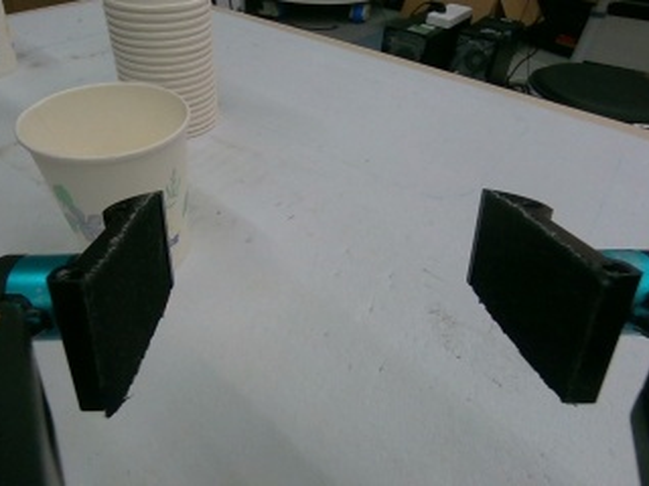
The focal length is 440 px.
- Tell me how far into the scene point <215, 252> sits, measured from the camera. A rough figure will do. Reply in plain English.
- It's about 24 cm away.
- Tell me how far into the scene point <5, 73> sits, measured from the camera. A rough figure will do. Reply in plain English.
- It's about 39 cm away.
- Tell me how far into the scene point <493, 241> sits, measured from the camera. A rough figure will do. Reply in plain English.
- It's about 10 cm away.
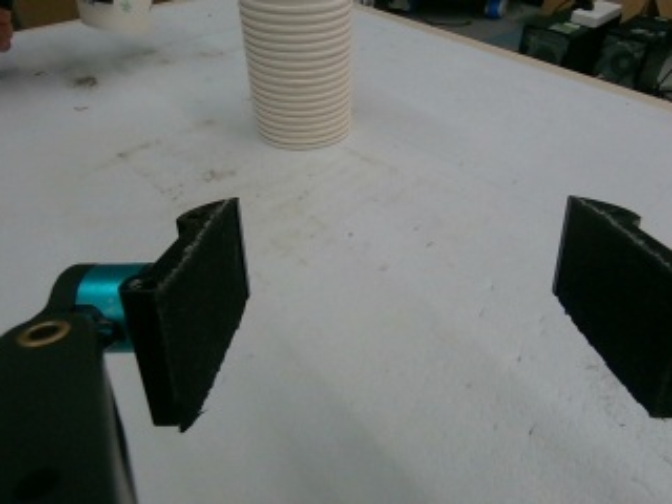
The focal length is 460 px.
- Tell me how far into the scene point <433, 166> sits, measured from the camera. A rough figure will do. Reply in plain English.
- It's about 31 cm away.
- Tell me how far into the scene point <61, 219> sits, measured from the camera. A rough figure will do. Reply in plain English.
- It's about 28 cm away.
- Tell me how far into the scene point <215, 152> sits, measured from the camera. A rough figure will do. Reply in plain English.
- It's about 33 cm away.
